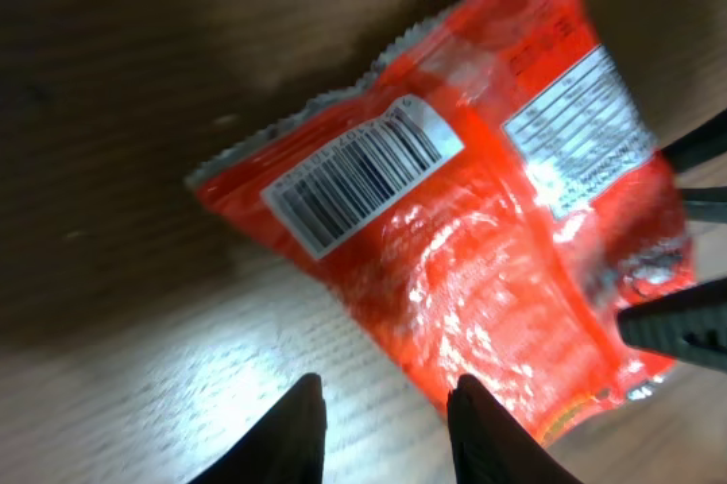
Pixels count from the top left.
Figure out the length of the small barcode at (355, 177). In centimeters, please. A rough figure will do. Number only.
4
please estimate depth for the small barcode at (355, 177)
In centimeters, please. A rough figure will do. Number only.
10
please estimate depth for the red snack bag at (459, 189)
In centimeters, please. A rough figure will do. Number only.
11
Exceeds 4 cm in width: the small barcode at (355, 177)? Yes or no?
no
